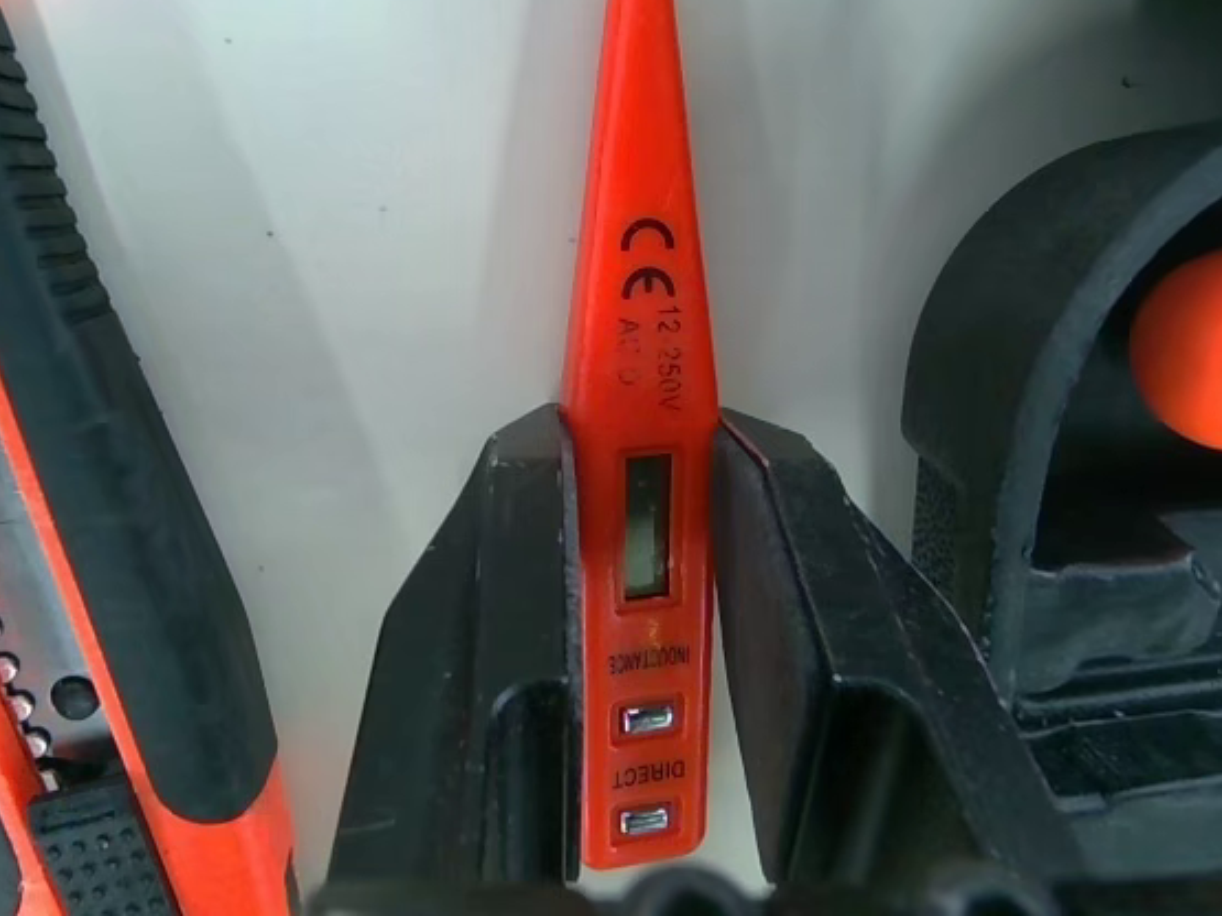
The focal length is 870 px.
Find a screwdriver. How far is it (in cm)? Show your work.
Pixel: (639, 404)
Edges: (564, 366), (712, 360)
Size in pixels = sqrt((712 - 564)^2 + (366 - 360)^2) = 148 px
Real size ≈ 1.5 cm
Depth = focal length * real size / size in pixels = 870 * 1.5 / 148 = 8.8 cm
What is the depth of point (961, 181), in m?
0.10
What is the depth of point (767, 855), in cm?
7.2
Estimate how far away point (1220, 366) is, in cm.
8.3
